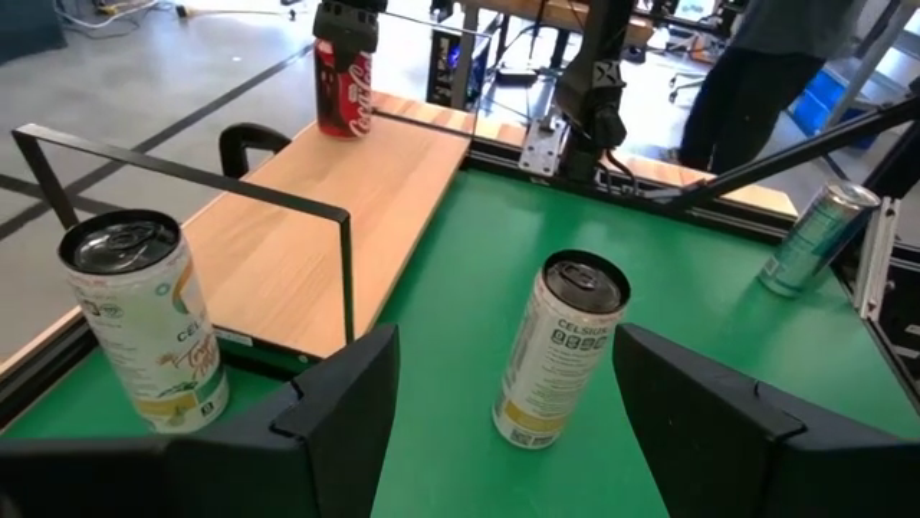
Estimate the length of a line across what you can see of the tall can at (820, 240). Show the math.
Real span ≈ 5.3 cm
Opposite edges: (798, 221), (835, 253)
Span in the image = √((835 - 798)² + (253 - 221)²) = 49 px
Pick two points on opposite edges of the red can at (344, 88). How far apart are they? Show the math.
Real span ≈ 6.3 cm
Opposite edges: (316, 88), (370, 88)
Span in the image = 370 - 316 = 54 px
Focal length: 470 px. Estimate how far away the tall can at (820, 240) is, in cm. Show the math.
Depth = focal length × real span / span in the image = 470 × 5.3 / 49 = 50.8 cm
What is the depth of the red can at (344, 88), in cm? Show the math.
Depth = focal length × real span / span in the image = 470 × 6.3 / 54 = 54.8 cm
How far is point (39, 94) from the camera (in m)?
2.26
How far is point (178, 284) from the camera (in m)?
0.26
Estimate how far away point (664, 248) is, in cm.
62.0
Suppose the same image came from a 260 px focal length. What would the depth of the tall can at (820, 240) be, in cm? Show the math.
Depth = focal length × real span / span in the image = 260 × 5.3 / 49 = 28.1 cm
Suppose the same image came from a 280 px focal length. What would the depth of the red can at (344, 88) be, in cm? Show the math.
Depth = focal length × real span / span in the image = 280 × 6.3 / 54 = 32.7 cm
